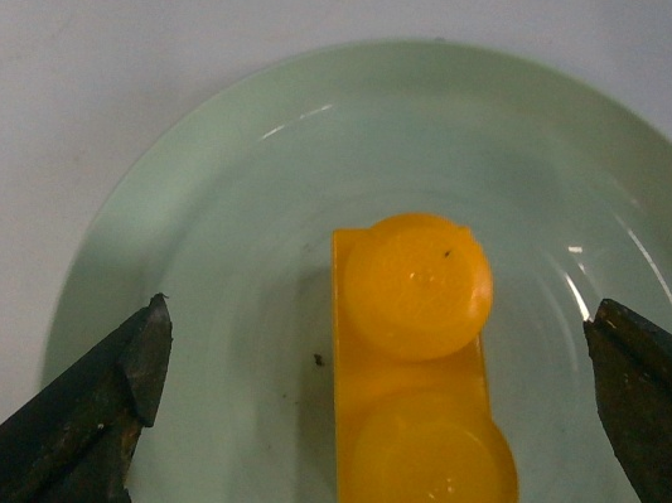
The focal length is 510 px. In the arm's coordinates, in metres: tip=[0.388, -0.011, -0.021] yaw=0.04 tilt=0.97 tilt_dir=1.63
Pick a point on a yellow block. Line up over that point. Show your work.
Yellow block: at (415, 366)
Where the gripper would land: (374, 329)
Offset right in the image ≈ 0.007 m
Offset up in the image ≈ -0.007 m
Image right, in the arm's axes = (cos(yaw), sin(yaw)) = (cos(0.04), sin(0.04)) = (0.999, 0.040)
Image up, in the arm's axes = (-sin(yaw), cos(yaw)) = (-0.040, 0.999)
Move = offset right × image right + offset up × image up = 0.007 × (0.999, 0.040) + (-0.007) × (-0.040, 0.999) = (0.007, -0.007) m
Goal = tip + move = (0.388, -0.011) + (0.007, -0.007) = (0.395, -0.018) m
Length of the move = √(0.007² + (-0.007)²) = 0.010 m
Lined up to begin with (within 0.02 m)? 0.010 < 0.02, so yes
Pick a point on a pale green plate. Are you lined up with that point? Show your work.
Pale green plate: at (233, 187)
Where the gripper would land: (374, 329)
Offset right in the image ≈ -0.038 m
Offset up in the image ≈ 0.051 m
Image right, in the arm's axes = (cos(yaw), sin(yaw)) = (cos(0.04), sin(0.04)) = (0.999, 0.040)
Image up, in the arm's axes = (-sin(yaw), cos(yaw)) = (-0.040, 0.999)
Move = offset right × image right + offset up × image up = -0.038 × (0.999, 0.040) + 0.051 × (-0.040, 0.999) = (-0.040, 0.049) m
Goal = tip + move = (0.388, -0.011) + (-0.040, 0.049) = (0.348, 0.038) m
Length of the move = √((-0.040)² + 0.049²) = 0.063 m
Lined up (within 0.02 m)? 0.063 ≥ 0.02, so no
